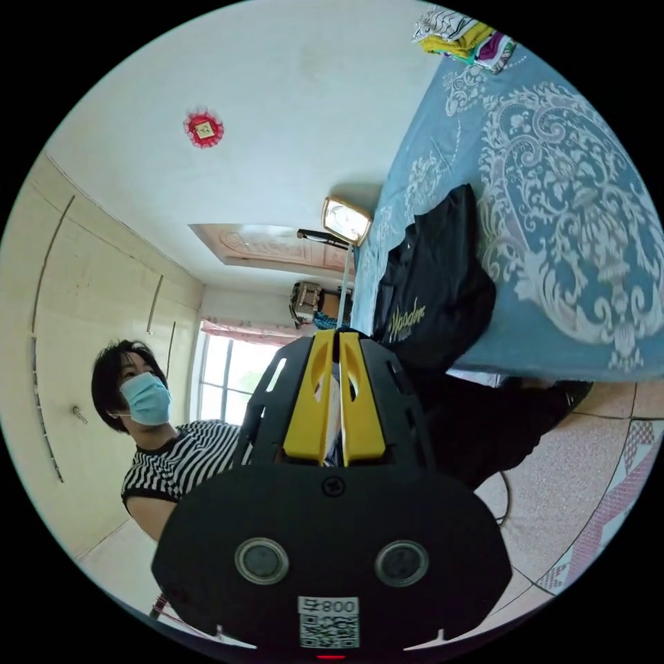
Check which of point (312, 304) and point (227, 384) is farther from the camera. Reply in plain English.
Looks like point (227, 384).

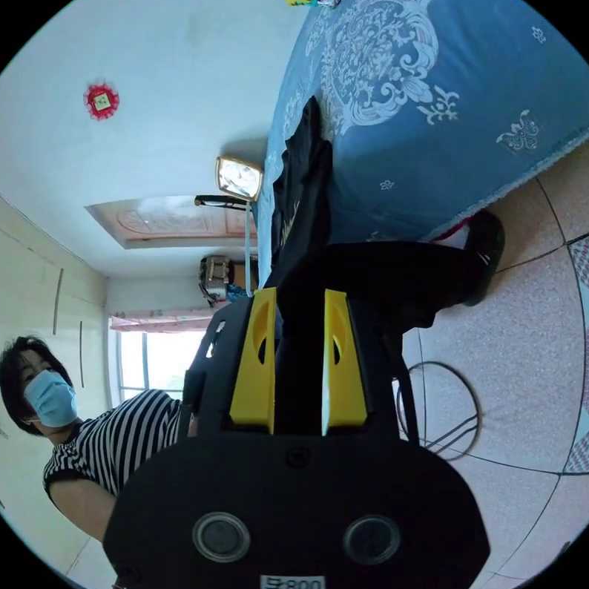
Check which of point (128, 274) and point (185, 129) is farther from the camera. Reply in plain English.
Looks like point (128, 274).

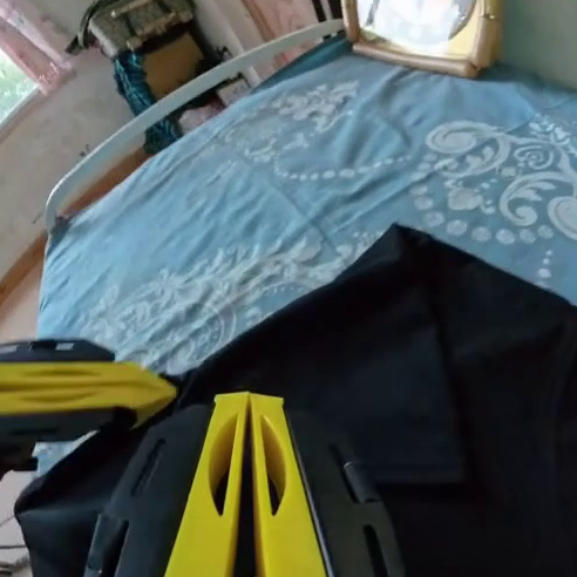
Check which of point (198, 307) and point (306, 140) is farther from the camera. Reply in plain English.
Looks like point (306, 140).

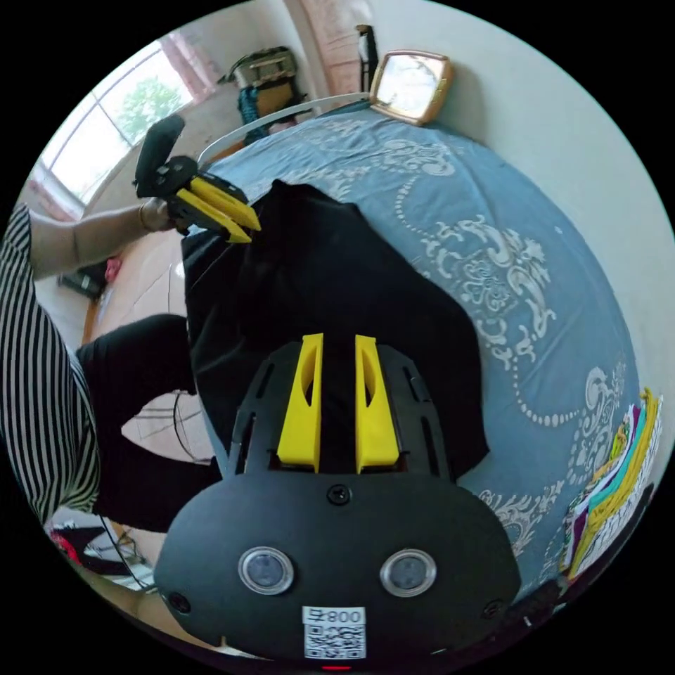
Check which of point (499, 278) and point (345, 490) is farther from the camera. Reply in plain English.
Looks like point (499, 278).

